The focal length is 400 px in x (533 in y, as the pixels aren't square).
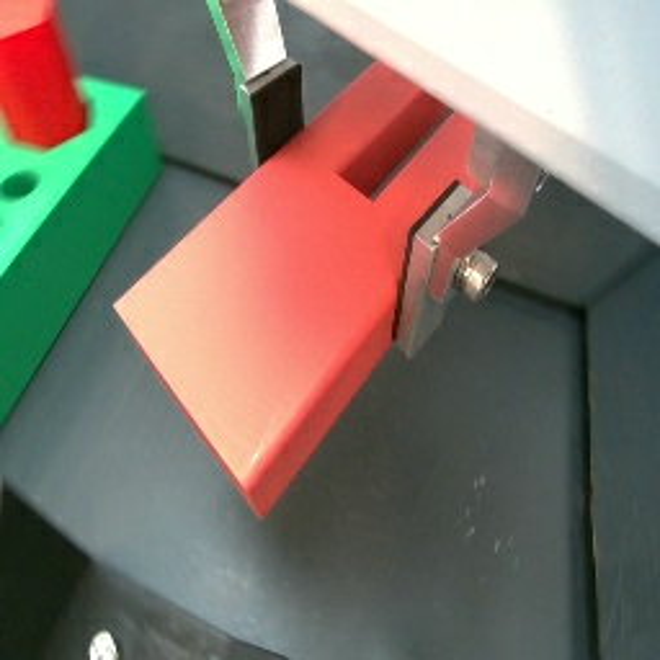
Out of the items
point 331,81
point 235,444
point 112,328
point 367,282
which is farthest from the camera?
point 331,81

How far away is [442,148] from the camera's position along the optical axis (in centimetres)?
15.3

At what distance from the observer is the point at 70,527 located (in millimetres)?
195

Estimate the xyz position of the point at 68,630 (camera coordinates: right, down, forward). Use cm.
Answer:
(-10.8, 9.6, 16.9)

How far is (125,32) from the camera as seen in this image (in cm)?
31.8

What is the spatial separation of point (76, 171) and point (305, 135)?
16.7 centimetres

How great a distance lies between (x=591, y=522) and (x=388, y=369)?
116 mm

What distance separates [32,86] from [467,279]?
259 mm

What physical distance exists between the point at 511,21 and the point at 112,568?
0.215 m

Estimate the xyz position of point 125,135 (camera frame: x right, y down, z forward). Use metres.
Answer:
(-0.135, -0.100, 0.274)

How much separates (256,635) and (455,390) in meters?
0.144

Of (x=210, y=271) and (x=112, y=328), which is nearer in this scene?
(x=210, y=271)

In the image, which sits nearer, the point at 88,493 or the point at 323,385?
the point at 323,385

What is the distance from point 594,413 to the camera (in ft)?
0.718

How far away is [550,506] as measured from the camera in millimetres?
207

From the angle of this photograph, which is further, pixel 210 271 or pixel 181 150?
pixel 181 150

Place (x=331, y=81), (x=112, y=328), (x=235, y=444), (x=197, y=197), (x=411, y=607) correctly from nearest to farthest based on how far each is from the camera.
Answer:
(x=235, y=444) < (x=411, y=607) < (x=112, y=328) < (x=331, y=81) < (x=197, y=197)

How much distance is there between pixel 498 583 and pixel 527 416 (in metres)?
0.076

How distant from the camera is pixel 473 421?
22.8 centimetres

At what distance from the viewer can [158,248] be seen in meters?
0.283

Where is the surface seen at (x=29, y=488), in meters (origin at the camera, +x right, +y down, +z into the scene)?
(-0.149, 0.061, 0.203)

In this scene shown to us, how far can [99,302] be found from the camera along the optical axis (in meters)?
0.259

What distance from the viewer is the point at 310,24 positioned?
27.9 cm
